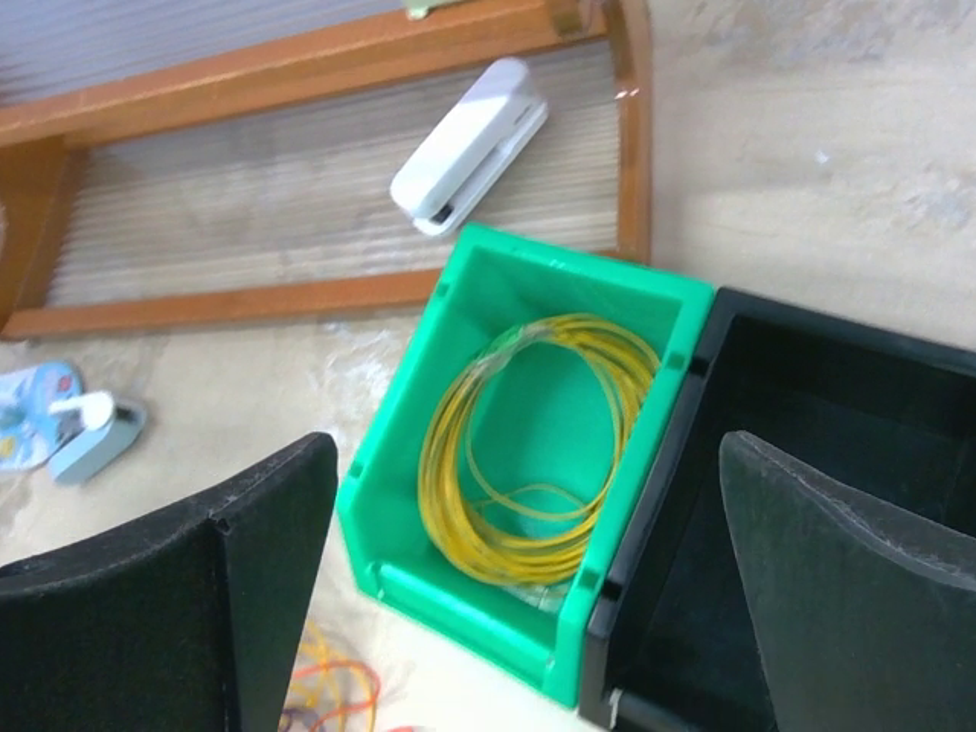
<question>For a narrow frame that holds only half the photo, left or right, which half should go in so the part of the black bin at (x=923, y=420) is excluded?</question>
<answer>Left.</answer>
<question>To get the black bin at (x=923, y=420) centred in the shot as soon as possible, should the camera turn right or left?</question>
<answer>Right.</answer>
